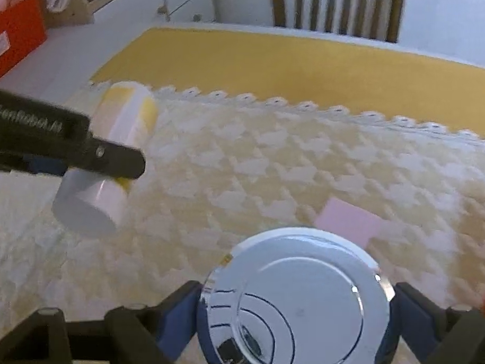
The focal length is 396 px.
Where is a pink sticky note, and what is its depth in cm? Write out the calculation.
Position in the image: (348, 221)
Edges: (322, 210), (378, 235)
Span in the image = √((378 − 322)² + (235 − 210)²) = 61 px
Physical span ≈ 4.6 cm
Depth = focal length × physical span ÷ span in the image = 396 × 4.6 ÷ 61 = 29.9 cm
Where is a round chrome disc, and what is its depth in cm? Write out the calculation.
Position in the image: (292, 312)
Edges: (198, 313), (390, 313)
Span in the image = 390 − 198 = 192 px
Physical span ≈ 6.0 cm
Depth = focal length × physical span ÷ span in the image = 396 × 6.0 ÷ 192 = 12.4 cm
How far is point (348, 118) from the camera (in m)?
0.405
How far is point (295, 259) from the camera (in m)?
0.126
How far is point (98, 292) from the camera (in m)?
0.268
